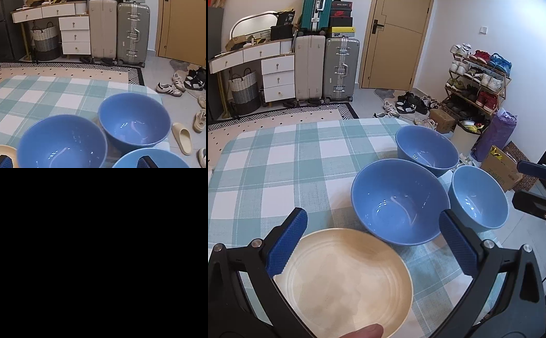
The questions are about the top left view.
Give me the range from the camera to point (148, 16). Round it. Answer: Around 153 centimeters.
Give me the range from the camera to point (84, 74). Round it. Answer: Around 163 centimeters.
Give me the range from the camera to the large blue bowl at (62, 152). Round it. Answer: Around 31 centimeters.
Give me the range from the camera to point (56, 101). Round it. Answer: Around 50 centimeters.
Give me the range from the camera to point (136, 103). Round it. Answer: Around 40 centimeters.
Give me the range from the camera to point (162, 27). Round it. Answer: Around 204 centimeters.
